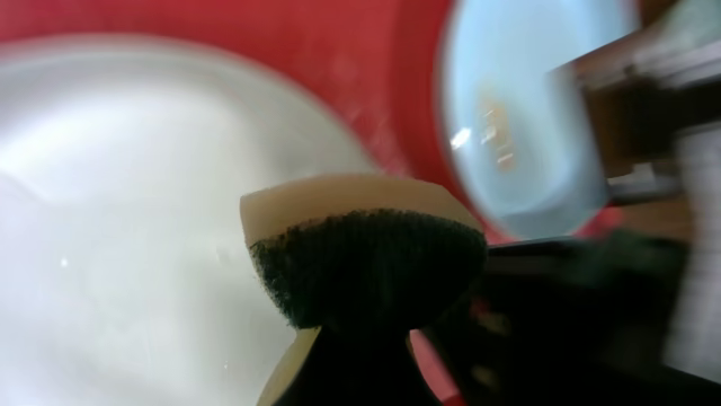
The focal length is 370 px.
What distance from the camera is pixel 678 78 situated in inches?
3.01

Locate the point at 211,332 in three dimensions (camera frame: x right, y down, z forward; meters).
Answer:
(-0.060, 0.051, 0.144)

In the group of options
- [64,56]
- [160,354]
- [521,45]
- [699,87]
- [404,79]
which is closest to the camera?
[699,87]

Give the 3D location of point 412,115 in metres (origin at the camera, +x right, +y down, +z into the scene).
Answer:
(0.026, -0.044, 0.183)

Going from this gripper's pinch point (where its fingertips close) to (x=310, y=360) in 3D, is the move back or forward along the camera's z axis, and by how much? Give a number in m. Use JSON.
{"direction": "back", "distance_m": 0.027}

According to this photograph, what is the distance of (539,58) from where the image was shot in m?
0.225

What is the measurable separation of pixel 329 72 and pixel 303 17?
0.077 feet

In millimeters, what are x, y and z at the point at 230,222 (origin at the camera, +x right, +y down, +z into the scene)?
(-52, 7, 144)

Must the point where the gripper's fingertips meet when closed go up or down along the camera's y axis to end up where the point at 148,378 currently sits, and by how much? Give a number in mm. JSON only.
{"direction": "down", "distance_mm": 31}

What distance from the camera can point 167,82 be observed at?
0.414 feet

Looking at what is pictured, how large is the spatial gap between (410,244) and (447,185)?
0.411ft

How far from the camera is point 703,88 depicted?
2.91 inches

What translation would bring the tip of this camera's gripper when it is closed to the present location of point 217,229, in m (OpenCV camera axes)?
(-0.055, -0.024, 0.046)

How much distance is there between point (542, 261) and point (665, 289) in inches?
1.13

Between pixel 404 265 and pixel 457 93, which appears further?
pixel 457 93

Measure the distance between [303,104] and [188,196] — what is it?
0.192 ft

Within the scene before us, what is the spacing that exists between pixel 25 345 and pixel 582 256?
17.3 centimetres

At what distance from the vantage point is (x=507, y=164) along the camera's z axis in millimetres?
223

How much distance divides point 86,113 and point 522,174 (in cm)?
22.3

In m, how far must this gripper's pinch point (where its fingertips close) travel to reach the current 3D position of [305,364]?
0.030

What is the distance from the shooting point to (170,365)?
138mm

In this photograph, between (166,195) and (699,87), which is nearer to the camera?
(699,87)

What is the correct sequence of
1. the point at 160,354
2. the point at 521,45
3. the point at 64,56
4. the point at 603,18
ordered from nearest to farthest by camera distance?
the point at 64,56, the point at 160,354, the point at 521,45, the point at 603,18

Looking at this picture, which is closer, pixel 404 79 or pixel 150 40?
pixel 150 40

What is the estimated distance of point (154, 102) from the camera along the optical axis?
12.5cm

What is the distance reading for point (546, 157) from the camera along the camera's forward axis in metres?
0.243

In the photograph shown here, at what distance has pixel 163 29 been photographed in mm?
124
